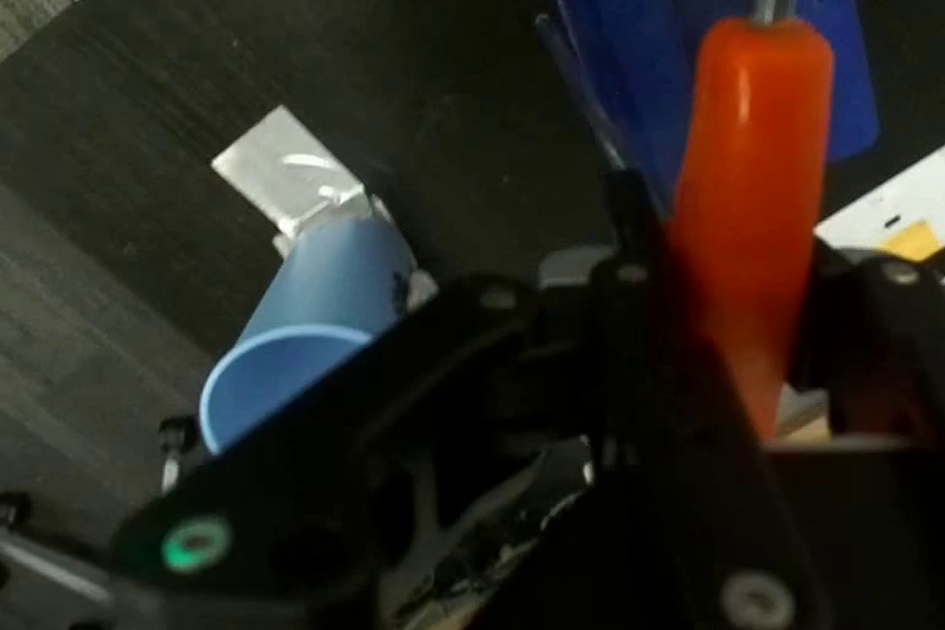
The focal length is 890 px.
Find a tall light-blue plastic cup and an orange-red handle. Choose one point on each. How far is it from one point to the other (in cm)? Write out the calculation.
Tall light-blue plastic cup: pixel (329, 307), depth ≈ 34.9 cm
Orange-red handle: pixel (747, 193), depth ≈ 13.5 cm
Difference across the image ≈ 12.4 cm
Depth difference = 34.9 - 13.5 = 21.4 cm
Total distance = √(difference across the image² + depth difference²) = √(12.4² + 21.4²) = 24.7 cm
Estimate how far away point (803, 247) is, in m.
0.139
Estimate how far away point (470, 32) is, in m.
0.422
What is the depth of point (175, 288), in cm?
47.0
